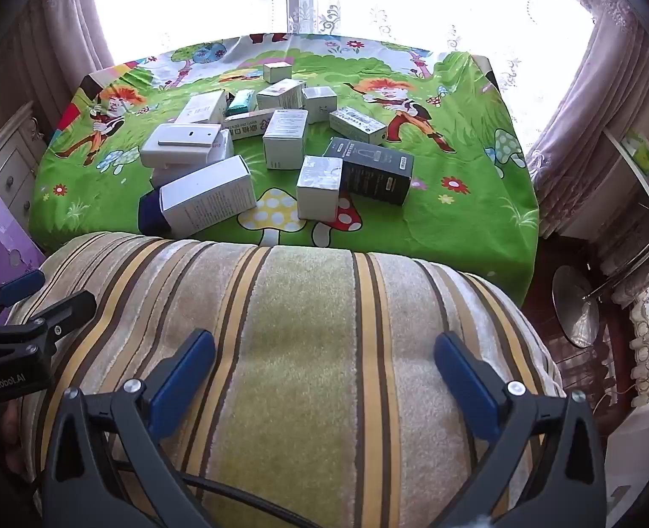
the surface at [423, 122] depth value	34.0 centimetres
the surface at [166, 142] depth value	20.7 centimetres
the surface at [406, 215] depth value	23.9 centimetres
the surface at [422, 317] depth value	12.1 centimetres
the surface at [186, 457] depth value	6.9 centimetres
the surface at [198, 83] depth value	43.7 centimetres
